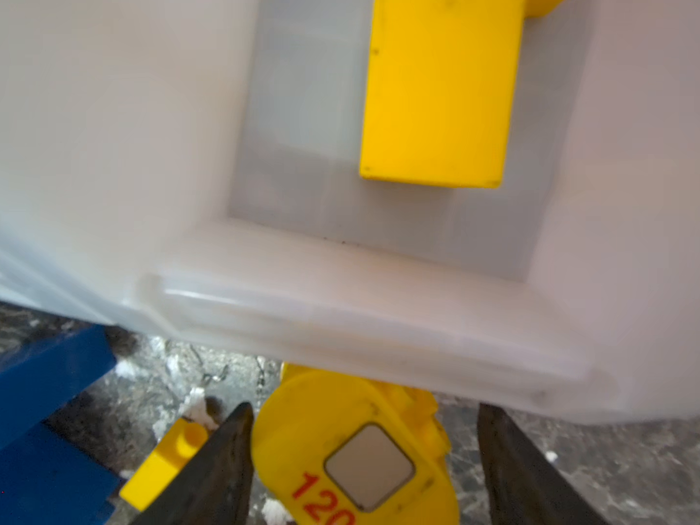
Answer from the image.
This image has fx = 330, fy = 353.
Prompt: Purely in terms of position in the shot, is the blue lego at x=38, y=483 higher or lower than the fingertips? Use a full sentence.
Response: In the shot, the blue lego at x=38, y=483 appears lower than the fingertips.

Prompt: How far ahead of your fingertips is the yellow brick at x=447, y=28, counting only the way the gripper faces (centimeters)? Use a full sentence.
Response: Counting only the direction the gripper points, the yellow brick at x=447, y=28 is ahead of the jaw tips by 1.8 cm.

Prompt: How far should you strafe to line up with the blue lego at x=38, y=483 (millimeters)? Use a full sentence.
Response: The side offset from the fingertips to the blue lego at x=38, y=483 works out to 104 mm left.

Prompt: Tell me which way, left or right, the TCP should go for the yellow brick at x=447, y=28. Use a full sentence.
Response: To bring the tool in line with the yellow brick at x=447, y=28, nudge it right.

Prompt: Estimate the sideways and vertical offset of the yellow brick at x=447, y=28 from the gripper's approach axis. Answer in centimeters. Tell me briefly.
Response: You'd move 1.7 cm right and 9.3 cm up.

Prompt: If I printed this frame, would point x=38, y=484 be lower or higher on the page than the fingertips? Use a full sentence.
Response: In the frame, point x=38, y=484 appears lower than the fingertips.

